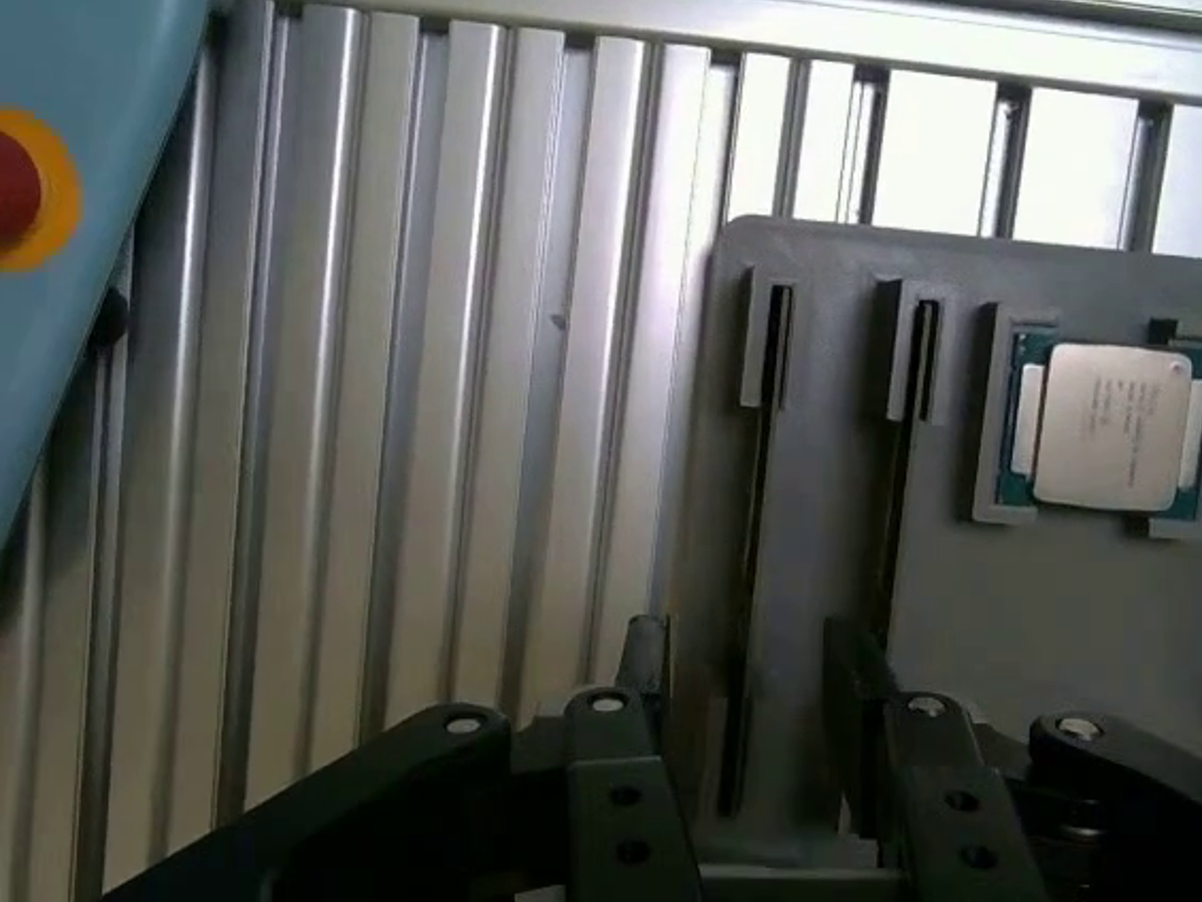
The processor chip at (1117, 401) appears at a camera distance of 21.4 cm.
The span of the processor chip at (1117, 401) from edge to edge is 3.8 cm.
